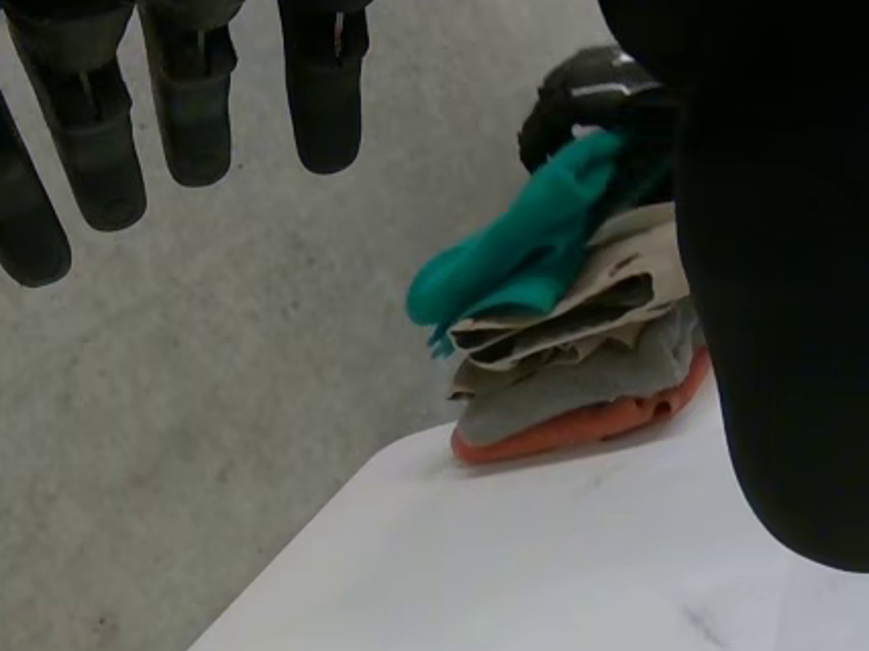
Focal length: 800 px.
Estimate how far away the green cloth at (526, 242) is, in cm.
62.5
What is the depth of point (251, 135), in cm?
99.1
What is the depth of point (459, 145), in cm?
133.8
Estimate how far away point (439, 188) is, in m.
1.265
